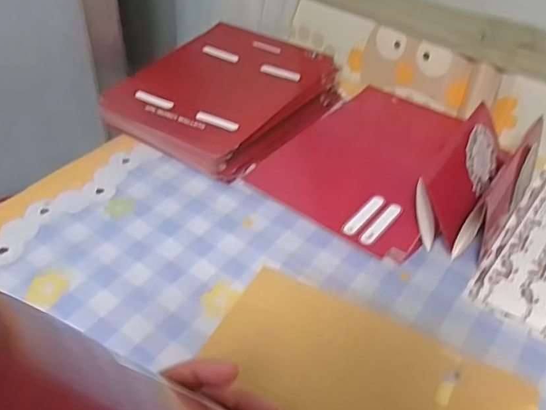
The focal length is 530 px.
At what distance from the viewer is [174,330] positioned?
43.8 cm

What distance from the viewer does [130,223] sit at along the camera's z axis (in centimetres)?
52.9

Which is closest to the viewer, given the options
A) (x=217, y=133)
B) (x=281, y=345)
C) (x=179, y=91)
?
(x=281, y=345)

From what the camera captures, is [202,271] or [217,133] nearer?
[202,271]

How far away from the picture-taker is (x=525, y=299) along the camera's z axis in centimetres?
45.5

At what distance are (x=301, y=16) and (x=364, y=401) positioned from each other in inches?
22.17

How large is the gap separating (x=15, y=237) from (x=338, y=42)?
1.609 ft

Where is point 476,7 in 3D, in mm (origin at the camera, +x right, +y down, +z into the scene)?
(258, -250, 676)

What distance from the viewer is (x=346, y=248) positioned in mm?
515

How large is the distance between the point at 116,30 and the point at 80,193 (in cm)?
24.1

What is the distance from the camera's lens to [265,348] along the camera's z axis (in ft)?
1.401

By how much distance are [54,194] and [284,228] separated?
0.805 feet

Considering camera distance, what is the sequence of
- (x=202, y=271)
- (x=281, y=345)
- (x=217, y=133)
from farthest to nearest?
1. (x=217, y=133)
2. (x=202, y=271)
3. (x=281, y=345)

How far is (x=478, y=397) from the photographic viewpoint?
40.2 cm

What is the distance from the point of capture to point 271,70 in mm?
698

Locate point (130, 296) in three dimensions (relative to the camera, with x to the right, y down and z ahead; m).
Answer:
(-0.126, 0.081, 0.463)

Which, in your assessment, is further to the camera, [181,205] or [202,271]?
[181,205]

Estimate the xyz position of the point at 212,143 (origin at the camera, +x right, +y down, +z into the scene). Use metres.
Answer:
(-0.068, -0.068, 0.589)

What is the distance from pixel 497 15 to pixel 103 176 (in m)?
0.521

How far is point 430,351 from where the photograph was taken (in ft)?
1.420

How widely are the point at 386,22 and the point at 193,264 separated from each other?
42.1 cm

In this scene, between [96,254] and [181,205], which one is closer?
[96,254]

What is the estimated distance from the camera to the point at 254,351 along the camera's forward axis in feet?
1.392
